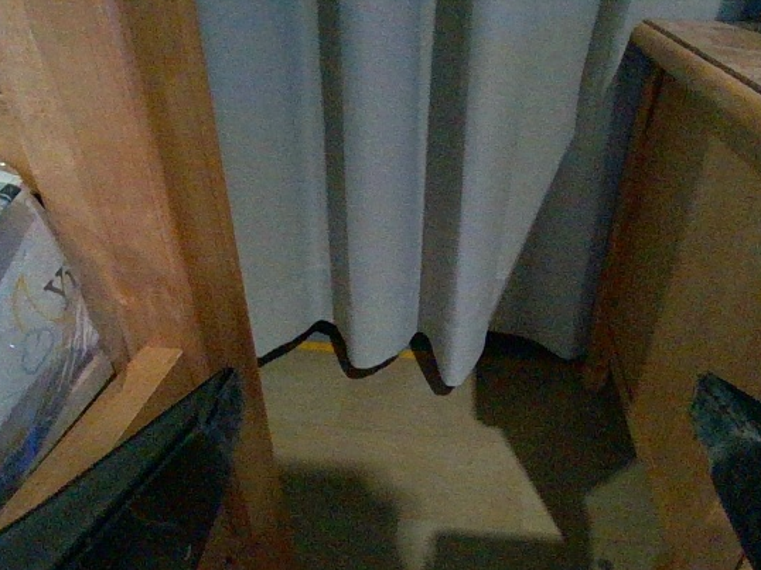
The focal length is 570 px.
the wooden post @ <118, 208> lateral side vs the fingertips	left
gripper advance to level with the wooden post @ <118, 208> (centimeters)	18.7
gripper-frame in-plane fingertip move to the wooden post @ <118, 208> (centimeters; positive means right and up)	-15.9, -4.5
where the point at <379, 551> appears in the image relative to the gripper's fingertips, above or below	below
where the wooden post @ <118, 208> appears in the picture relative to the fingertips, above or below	above
